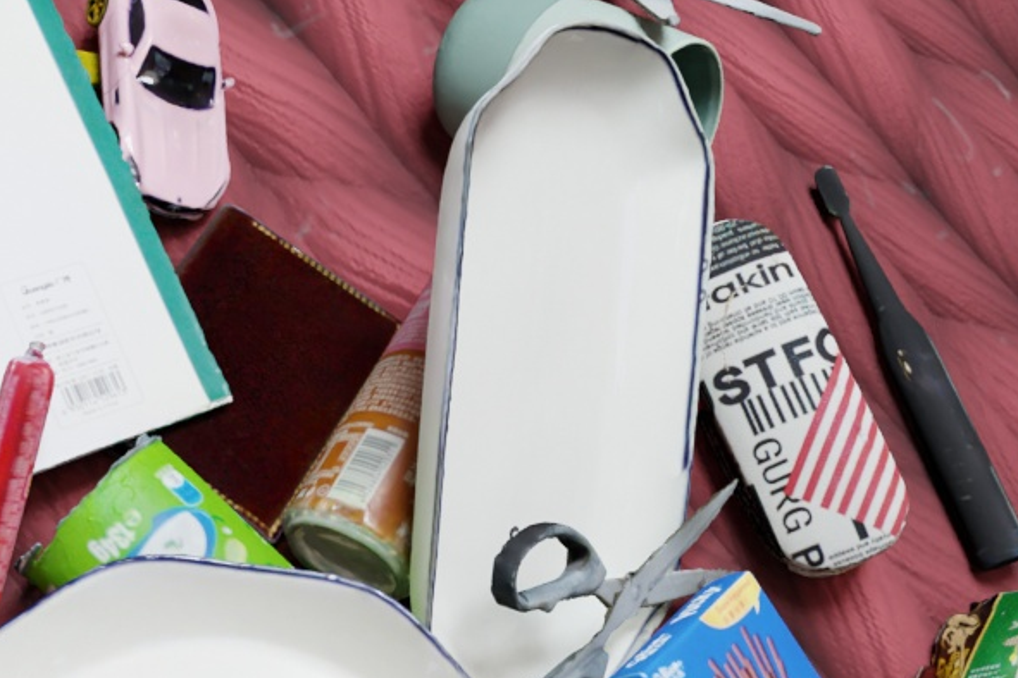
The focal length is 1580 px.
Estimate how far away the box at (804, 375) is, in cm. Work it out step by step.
Edges: (714, 224), (872, 558)
Actual size ≈ 16.5 cm
Size in the image = √((872 − 714)² + (558 − 224)²) = 369 px
Distance from the camera = focal length × actual size ÷ size in the image = 1580 × 16.5 ÷ 369 = 70.7 cm
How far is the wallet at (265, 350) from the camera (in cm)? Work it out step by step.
Edges: (311, 256), (183, 458)
Actual size ≈ 9.6 cm
Size in the image = √((311 − 183)² + (458 − 256)²) = 239 px
Distance from the camera = focal length × actual size ÷ size in the image = 1580 × 9.6 ÷ 239 = 63.5 cm
